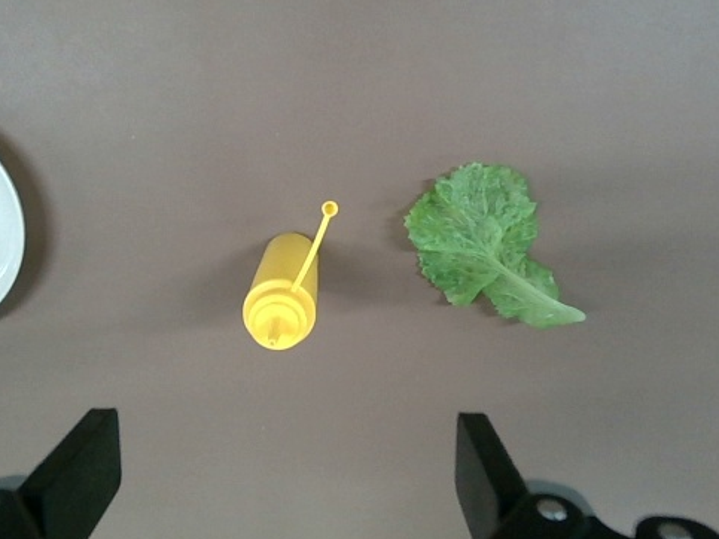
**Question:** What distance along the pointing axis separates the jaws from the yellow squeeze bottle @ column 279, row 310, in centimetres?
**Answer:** 19.6 centimetres.

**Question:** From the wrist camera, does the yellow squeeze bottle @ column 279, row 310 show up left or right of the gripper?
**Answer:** For the yellow squeeze bottle @ column 279, row 310, it's left.

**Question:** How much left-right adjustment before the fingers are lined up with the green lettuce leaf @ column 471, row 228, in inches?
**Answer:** About 5.2 inches right, I think.

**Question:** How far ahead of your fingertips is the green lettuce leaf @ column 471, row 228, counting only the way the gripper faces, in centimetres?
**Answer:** The green lettuce leaf @ column 471, row 228 is 32.7 centimetres ahead.

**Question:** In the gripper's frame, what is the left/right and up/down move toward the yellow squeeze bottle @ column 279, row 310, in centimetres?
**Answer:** Move 2.0 centimetres left and 2.2 centimetres down.

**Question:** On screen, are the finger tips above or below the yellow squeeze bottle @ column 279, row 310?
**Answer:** The finger tips appear below the yellow squeeze bottle @ column 279, row 310 in the frame.

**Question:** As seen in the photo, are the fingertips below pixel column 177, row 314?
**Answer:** Yes.

